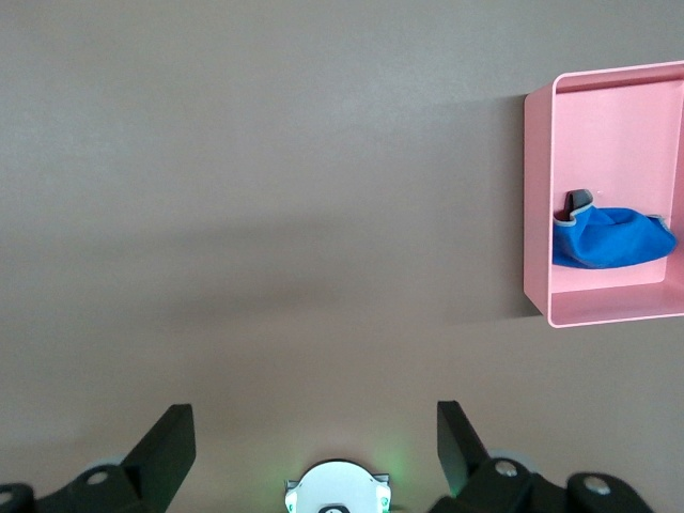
How far away does the cloth at 611,237 sit from the point where this was shot? Report lengths in centimetres. Answer: The range from the camera to the cloth at 611,237 is 57.1 cm.
Compute the depth of the pink bin at 541,203 in camera coordinates. Report lengths in centimetres. Answer: The photo places the pink bin at 541,203 at a depth of 54.8 cm.
Which has more distance from the camera: the spot at 114,264 or the spot at 148,16? Answer: Measured from the camera, the farther of the spot at 148,16 and the spot at 114,264 is the spot at 114,264.
Are the camera and the spot at 164,434 more than 7 cm apart? Yes or no? Answer: Yes
What's the depth of the spot at 186,266 in this frame? Report lengths in centimetres. Answer: The spot at 186,266 lies at roughly 64.0 cm from the camera.
Can you tell how far the spot at 92,327 is from the camera? Report lengths in centimetres. Answer: The spot at 92,327 has a depth from the camera of 66.7 cm.
camera to the spot at 237,121 distance pls
Report lengths in centimetres. Answer: The camera sees the spot at 237,121 at a depth of 58.5 cm.
Estimate the distance between the camera and the spot at 414,115. Report lengths in centimetres. Answer: The range from the camera to the spot at 414,115 is 58.3 cm.
